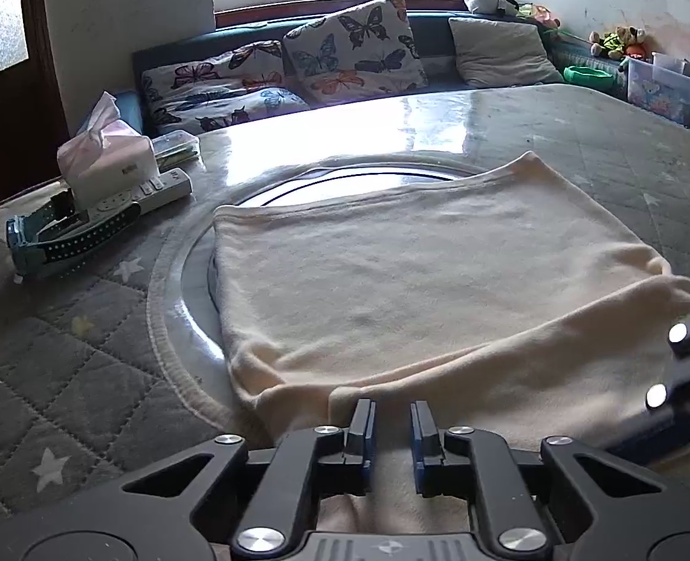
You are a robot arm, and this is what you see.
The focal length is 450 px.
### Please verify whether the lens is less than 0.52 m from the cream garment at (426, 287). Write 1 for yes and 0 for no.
1

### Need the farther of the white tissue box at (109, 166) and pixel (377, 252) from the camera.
white tissue box at (109, 166)

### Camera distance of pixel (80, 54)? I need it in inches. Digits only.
63.3

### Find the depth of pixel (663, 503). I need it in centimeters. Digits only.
5.4

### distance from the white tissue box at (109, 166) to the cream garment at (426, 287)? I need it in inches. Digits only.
12.3

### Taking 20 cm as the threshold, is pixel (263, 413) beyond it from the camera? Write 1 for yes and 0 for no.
0

